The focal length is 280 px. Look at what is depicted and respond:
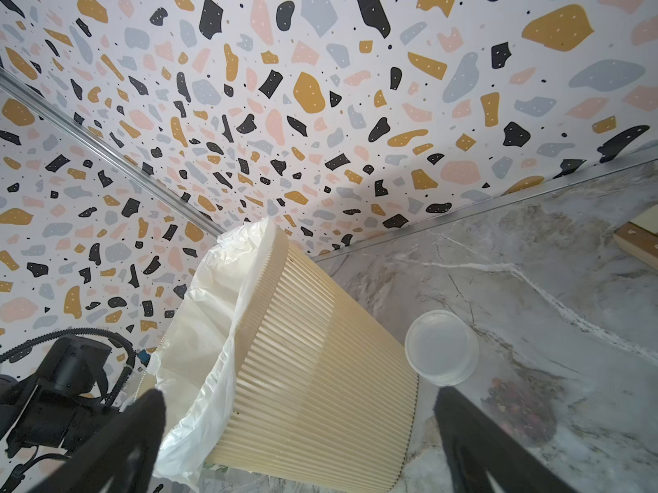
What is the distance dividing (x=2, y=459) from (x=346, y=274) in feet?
2.703

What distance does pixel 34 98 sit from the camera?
24.96 inches

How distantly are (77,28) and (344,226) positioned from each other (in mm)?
670

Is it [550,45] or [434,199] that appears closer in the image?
[550,45]

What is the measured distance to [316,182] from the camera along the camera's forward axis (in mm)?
630

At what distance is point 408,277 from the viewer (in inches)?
21.35

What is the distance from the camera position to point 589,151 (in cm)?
43.2

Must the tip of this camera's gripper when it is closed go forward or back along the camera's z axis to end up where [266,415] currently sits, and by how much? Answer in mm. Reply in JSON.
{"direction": "forward", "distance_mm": 150}

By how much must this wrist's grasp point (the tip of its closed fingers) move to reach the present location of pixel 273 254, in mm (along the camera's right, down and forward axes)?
(-46, -43, 171)

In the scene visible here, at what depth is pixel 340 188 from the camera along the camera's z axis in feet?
2.051

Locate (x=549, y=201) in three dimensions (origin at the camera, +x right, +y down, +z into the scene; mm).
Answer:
(315, -62, 437)

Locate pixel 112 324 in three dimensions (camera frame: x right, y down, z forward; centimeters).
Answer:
(-58.1, 19.5, 68.3)

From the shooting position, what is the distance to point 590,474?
10.69 inches

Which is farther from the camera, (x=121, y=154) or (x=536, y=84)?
(x=121, y=154)

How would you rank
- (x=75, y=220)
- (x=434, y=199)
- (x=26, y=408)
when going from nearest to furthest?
(x=26, y=408) → (x=434, y=199) → (x=75, y=220)

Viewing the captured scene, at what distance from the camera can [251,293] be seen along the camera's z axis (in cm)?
23.8

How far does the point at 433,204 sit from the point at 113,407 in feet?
2.061

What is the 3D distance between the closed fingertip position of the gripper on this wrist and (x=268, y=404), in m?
0.179

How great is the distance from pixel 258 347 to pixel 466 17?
1.390 ft

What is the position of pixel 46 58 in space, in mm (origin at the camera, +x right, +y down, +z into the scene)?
(-630, -390, 549)

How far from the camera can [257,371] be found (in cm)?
24.0

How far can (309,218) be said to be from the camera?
2.426 ft

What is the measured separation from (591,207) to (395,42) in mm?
327

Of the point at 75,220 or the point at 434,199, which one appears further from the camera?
the point at 75,220

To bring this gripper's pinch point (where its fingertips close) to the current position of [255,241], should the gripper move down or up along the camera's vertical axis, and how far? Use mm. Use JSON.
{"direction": "up", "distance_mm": 57}

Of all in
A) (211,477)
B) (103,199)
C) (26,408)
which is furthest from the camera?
(103,199)

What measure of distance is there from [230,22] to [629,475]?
66.3 cm
